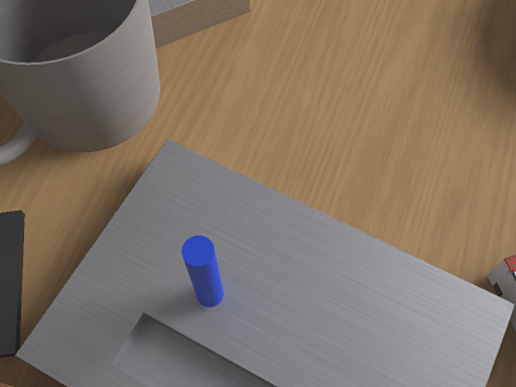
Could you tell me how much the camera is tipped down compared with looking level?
64 deg.

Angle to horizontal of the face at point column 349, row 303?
0 deg.

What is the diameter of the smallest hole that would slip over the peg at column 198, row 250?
13mm.

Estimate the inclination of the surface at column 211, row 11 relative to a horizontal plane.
90 deg.

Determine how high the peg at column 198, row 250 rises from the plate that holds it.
61mm.

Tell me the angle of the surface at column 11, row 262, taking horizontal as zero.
0 deg.

